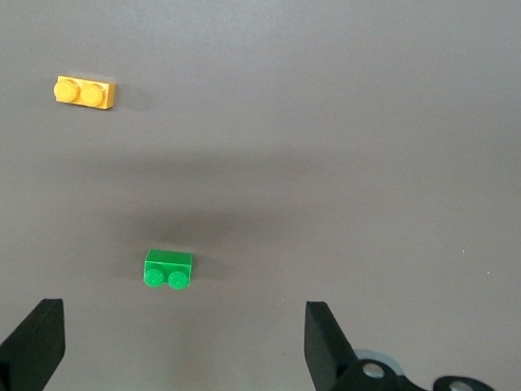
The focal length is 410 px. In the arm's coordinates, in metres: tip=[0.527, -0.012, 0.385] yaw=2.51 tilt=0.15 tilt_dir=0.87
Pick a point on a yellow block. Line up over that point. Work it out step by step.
Yellow block: pixel (80, 92)
Where the gripper would land: (207, 133)
Gap right in the image ≈ -0.151 m
Gap up in the image ≈ 0.061 m
Image right, in the arm's axes = (cos(yaw), sin(yaw)) = (cos(2.51), sin(2.51)) = (-0.807, 0.590)
Image up, in the arm's axes = (-sin(yaw), cos(yaw)) = (-0.590, -0.807)
Move = gap right * image right + gap up * image up = -0.151 * (-0.807, 0.590) + 0.061 * (-0.590, -0.807) = (0.086, -0.138) m
Target = tip + move = (0.527, -0.012) + (0.086, -0.138) = (0.613, -0.150) m
Distance to move = sqrt(0.086^2 + (-0.138)^2) = 0.163 m
Lined up before the move (within 0.02 m)? 0.163 >= 0.02, so no
